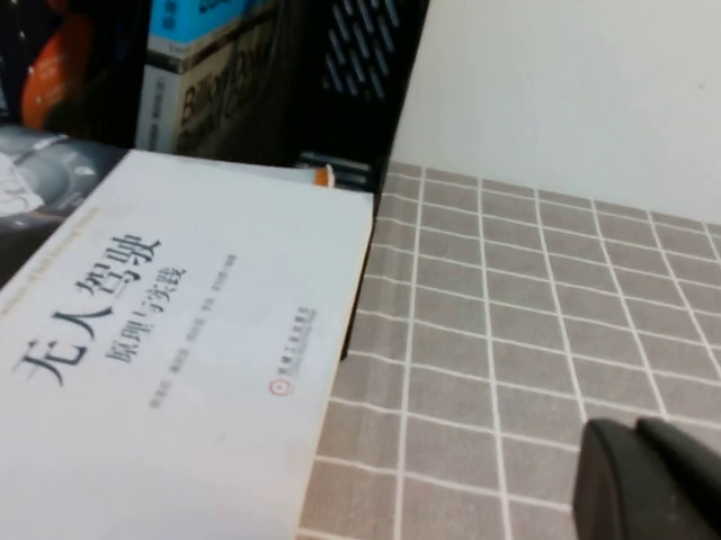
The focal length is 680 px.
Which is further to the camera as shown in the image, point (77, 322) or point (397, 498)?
point (397, 498)

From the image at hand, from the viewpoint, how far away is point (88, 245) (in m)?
0.24

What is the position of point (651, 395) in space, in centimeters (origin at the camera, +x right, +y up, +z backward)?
(17.1, -6.5, -40.2)

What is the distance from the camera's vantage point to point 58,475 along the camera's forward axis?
16.3 cm

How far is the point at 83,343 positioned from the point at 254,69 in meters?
0.33

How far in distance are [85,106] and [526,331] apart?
286 mm

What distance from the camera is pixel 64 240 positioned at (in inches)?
9.28

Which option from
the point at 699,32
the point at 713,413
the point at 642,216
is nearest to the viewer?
the point at 713,413

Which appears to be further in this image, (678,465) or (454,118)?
(454,118)

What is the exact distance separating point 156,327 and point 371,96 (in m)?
0.38

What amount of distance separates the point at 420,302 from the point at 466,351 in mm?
49

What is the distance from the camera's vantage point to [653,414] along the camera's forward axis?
389mm

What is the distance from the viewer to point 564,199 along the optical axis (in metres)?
0.59

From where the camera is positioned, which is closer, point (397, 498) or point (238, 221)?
point (238, 221)

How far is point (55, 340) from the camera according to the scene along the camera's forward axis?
0.20 meters

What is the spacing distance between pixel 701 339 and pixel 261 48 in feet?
1.18

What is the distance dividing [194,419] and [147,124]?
24.5cm

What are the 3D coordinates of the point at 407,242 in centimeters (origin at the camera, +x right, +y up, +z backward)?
(3.5, 3.1, -49.1)

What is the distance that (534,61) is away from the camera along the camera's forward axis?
1.755 feet

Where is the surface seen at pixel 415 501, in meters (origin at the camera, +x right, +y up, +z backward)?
(0.026, -0.098, -0.309)

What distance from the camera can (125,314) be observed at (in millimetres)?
212

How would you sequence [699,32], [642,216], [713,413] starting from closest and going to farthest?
[713,413], [699,32], [642,216]

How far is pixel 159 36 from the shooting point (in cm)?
35.3
